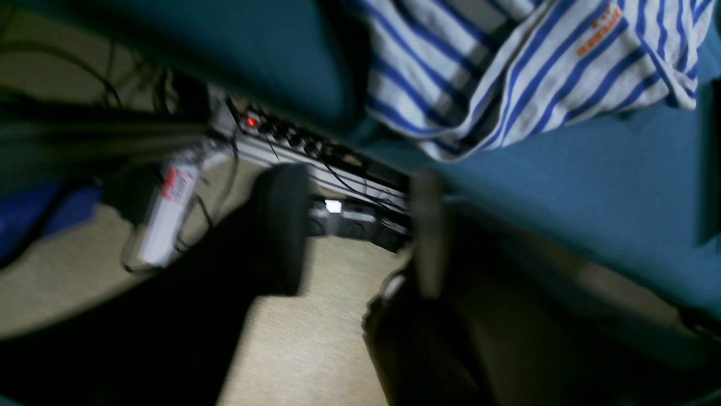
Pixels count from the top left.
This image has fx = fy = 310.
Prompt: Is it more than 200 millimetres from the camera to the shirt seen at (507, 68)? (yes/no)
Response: no

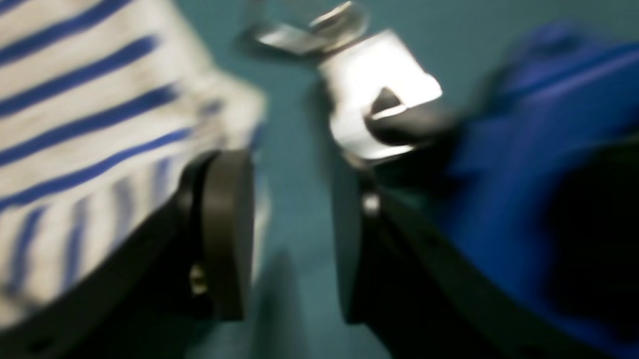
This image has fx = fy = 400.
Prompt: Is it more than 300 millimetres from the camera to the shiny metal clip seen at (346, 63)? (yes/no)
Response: no

